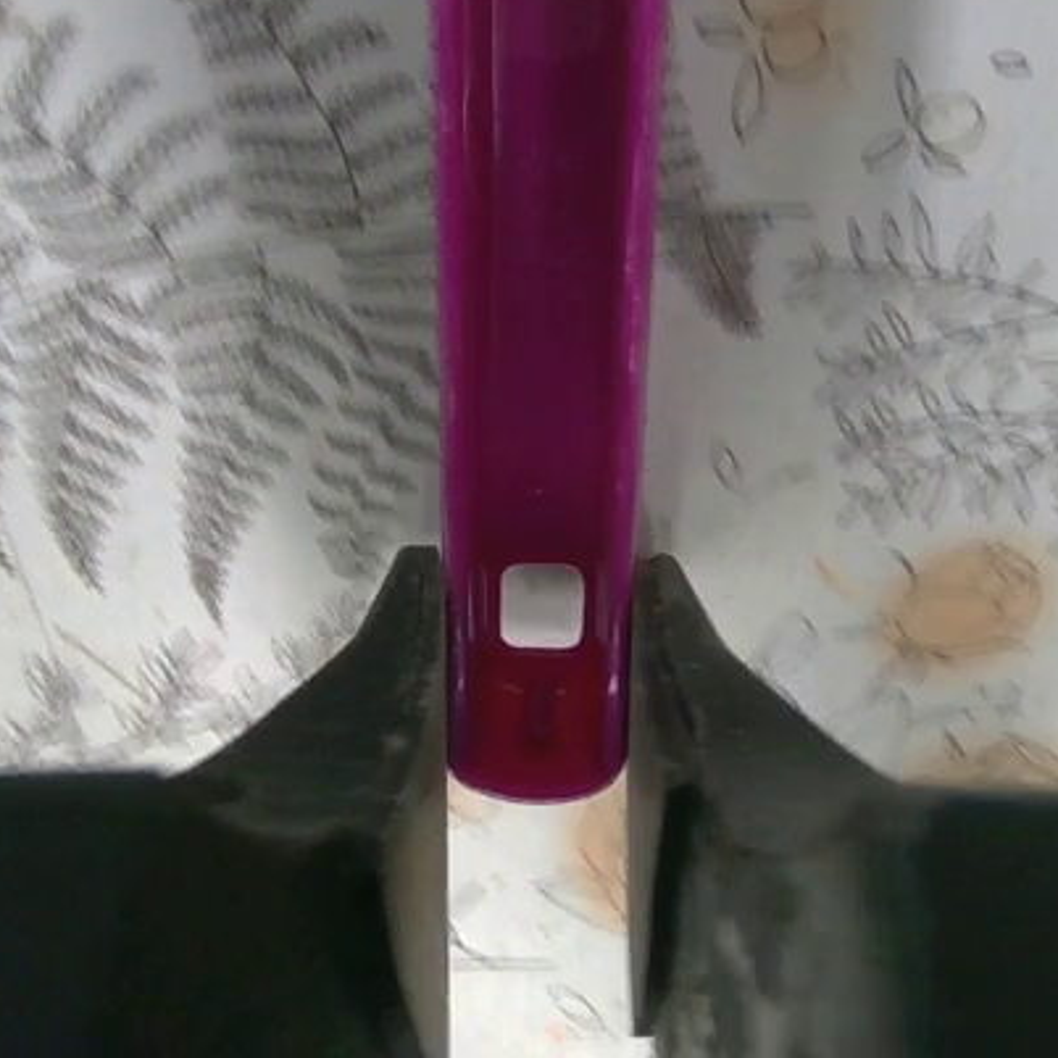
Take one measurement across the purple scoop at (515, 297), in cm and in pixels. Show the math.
Physical span: about 2.1 cm
Endpoints: (443, 297), (648, 297)
Apparent span = 648 - 443 = 205 px
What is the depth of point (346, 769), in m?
0.080
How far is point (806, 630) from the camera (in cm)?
15.8
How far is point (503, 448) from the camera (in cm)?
11.9
